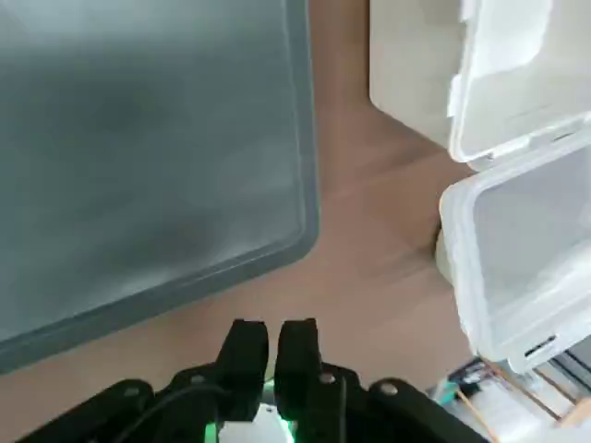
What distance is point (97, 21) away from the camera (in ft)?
0.63

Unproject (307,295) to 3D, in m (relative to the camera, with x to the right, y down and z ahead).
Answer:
(0.010, 0.079, 0.402)

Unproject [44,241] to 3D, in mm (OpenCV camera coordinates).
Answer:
(-172, 11, 240)

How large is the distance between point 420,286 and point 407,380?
255 millimetres

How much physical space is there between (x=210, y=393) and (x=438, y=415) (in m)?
0.06

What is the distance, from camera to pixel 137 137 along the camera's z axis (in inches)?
9.13

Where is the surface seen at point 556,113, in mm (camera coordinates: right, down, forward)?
(197, -85, 270)

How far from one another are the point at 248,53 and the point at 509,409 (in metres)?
3.35

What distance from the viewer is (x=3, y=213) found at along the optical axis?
0.724ft

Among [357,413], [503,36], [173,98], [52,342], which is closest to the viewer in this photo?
[357,413]

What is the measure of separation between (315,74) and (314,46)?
19mm

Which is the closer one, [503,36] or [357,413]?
[357,413]

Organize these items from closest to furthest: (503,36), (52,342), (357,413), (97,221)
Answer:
(357,413) < (97,221) < (52,342) < (503,36)

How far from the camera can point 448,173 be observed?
39.9cm

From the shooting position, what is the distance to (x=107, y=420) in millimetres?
84

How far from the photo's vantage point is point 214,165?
0.27 m

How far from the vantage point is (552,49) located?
34.5cm

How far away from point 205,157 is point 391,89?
0.14 metres

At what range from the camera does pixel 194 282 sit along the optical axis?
1.021 ft

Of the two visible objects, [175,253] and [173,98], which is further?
[175,253]

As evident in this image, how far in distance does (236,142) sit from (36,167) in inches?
4.98

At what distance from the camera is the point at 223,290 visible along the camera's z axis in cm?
32.5

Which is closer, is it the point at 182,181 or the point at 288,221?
the point at 182,181
